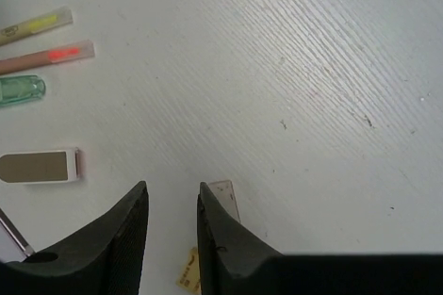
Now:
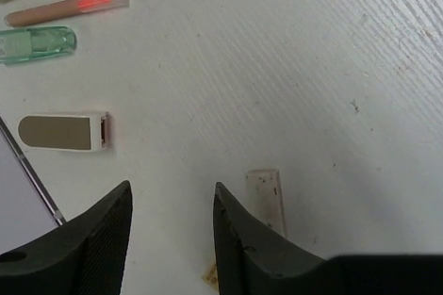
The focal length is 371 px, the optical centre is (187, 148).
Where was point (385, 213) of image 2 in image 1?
[315, 204]
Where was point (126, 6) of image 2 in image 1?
[92, 56]
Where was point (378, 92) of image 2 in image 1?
[298, 113]
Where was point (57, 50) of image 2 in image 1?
[28, 96]
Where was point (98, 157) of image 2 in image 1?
[71, 188]
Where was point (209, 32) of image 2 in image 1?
[166, 75]
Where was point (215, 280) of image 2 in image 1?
[188, 282]
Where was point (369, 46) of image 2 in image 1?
[288, 79]
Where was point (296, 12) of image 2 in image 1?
[233, 57]
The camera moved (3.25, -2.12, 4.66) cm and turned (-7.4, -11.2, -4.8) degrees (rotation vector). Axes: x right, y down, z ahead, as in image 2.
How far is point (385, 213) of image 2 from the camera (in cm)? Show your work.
Match in image 1: (315, 204)
Lens distortion: small
With the camera's turn undone = (315, 204) rotated by (7.4, 11.2, 4.8) degrees = (397, 173)
Parallax in y = 173 - 213 = -40 px
Pixels from centre = 173 - 148 = 25 px
Depth = (focal length * move down - pixels from centre * move ahead) / parallax = (371 * (-2.12) - 25 * 4.66) / (-40) = (-786.52 - 116.5) / (-40) = -903.02 / (-40) = 22.6 cm
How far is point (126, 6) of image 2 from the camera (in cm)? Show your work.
Match in image 1: (92, 56)
Lens distortion: small
With the camera's turn undone = (92, 56) rotated by (7.4, 11.2, 4.8) degrees = (174, 2)
Parallax in x = 174 - 126 = 48 px
Pixels from centre = 174 - 187 = -13 px
Depth = (focal length * move right - pixels from centre * move ahead) / parallax = (371 * 3.25 - (-13) * 4.66) / 48 = (1205.75 - (-60.58)) / 48 = 1266.33 / 48 = 26.4 cm
